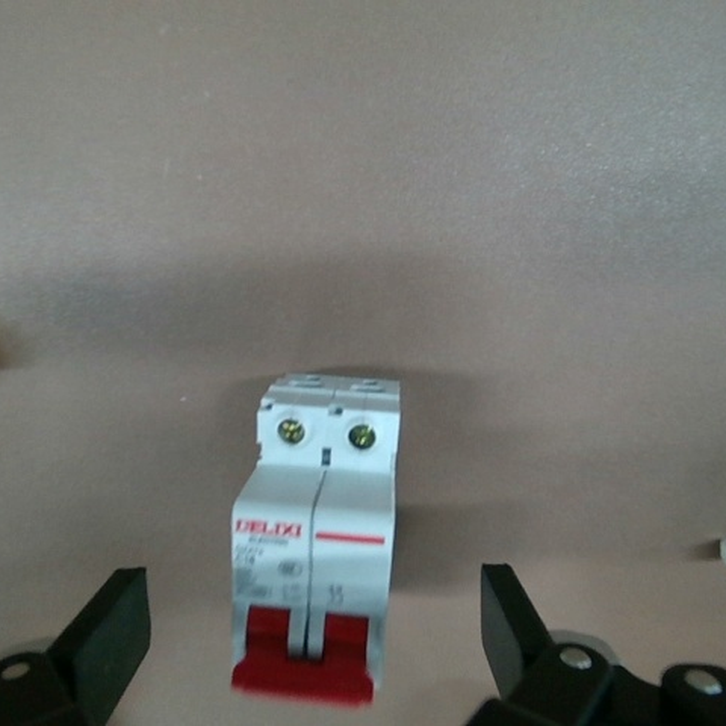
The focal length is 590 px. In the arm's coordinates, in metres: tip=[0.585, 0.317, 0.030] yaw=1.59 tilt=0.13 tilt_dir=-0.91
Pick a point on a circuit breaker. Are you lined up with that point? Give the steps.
Circuit breaker: at (316, 575)
Going straight down, the gripper lands at: (314, 578)
Offset right in the picture ≈ 0.006 m
Offset up in the picture ≈ 0.020 m
Picture right, in the arm's axes = (cos(yaw), sin(yaw)) = (cos(1.59), sin(1.59)) = (-0.019, 1.000)
Picture up, in the arm's axes = (-sin(yaw), cos(yaw)) = (-1.000, -0.019)
Move = offset right * picture right + offset up * picture up = 0.006 * (-0.019, 1.000) + 0.020 * (-1.000, -0.019) = (-0.020, 0.006) m
Target = tip + move = (0.585, 0.317) + (-0.020, 0.006) = (0.565, 0.323) m
Length of the move = sqrt((-0.020)^2 + 0.006^2) = 0.021 m
Lined up (within 0.02 m)? 0.021 >= 0.02, so no
